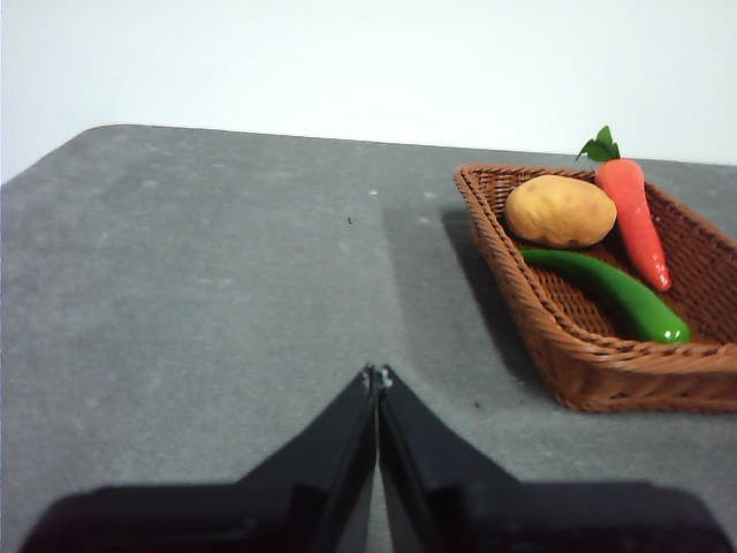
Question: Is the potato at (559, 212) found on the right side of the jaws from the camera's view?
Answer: yes

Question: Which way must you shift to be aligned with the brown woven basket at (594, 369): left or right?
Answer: right

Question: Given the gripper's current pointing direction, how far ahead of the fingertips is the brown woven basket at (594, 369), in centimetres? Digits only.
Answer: 12.0

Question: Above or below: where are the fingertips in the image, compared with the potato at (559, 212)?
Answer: below

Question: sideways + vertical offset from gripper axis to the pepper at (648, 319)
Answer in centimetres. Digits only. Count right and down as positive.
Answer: (17.1, 6.9)

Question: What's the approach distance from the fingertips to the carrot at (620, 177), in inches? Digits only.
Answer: 13.9

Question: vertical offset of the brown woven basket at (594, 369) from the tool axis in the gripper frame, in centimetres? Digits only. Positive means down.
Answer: 6.6

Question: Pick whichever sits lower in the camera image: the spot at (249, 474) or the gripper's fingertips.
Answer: the spot at (249, 474)

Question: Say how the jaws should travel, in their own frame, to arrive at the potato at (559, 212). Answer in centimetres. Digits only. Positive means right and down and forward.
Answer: (15.3, 3.1, 31.7)

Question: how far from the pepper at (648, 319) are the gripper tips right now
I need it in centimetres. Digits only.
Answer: 26.1

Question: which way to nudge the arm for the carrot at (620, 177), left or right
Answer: right

